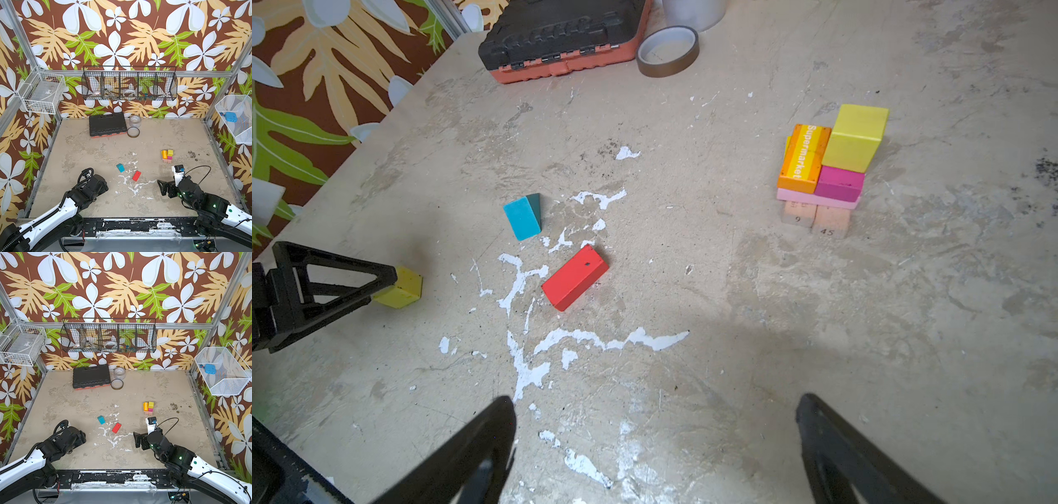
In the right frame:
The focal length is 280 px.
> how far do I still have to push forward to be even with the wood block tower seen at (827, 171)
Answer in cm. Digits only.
15.7
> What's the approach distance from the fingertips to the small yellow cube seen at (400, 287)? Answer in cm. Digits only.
19.5
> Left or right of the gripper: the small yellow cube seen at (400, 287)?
left
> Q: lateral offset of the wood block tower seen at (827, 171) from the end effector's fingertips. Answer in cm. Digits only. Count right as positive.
13.6
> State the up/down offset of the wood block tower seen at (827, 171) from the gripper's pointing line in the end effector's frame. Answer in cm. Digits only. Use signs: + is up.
4.1
